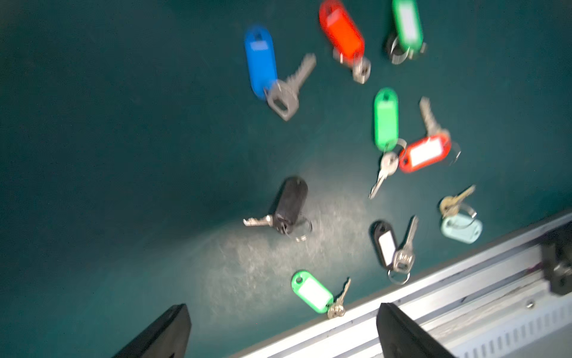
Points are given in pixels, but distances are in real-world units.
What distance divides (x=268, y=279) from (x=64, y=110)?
0.204 meters

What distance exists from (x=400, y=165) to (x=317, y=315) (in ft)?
0.521

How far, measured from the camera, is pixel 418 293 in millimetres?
212

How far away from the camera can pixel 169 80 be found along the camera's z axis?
6.09 inches

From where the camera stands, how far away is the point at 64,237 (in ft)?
0.520

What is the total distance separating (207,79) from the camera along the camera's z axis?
0.158 m

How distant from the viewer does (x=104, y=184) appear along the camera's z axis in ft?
0.517

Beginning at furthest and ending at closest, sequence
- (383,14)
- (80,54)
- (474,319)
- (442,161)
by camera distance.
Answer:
1. (474,319)
2. (442,161)
3. (383,14)
4. (80,54)

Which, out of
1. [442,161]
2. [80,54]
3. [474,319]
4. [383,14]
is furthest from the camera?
[474,319]

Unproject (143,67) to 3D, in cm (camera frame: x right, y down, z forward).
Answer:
(-10.6, -8.6, 15.1)

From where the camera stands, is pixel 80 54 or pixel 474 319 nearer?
pixel 80 54

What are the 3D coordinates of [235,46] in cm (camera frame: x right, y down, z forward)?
(-3.8, -10.5, 15.8)

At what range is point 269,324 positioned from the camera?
7.60 inches

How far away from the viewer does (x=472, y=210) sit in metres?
0.208

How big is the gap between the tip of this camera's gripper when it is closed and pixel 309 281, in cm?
10.4

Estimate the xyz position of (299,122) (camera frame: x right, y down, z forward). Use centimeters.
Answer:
(1.4, -5.3, 17.2)

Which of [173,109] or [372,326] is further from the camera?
[372,326]

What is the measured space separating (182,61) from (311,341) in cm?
26.3

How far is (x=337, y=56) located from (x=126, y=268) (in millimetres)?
244

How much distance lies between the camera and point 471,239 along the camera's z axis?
213 millimetres

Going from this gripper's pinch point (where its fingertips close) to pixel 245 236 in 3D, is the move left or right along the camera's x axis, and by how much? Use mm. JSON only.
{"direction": "left", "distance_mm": 34}

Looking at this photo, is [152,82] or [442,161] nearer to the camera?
[152,82]

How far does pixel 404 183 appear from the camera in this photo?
0.194 meters

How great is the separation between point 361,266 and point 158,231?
19.0 centimetres

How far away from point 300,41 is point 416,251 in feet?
0.710

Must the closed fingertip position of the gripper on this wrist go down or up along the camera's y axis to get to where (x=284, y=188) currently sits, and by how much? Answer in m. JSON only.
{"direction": "up", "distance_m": 0.050}

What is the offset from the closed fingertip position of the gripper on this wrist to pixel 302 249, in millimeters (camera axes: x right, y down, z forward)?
(18, 3, 93)
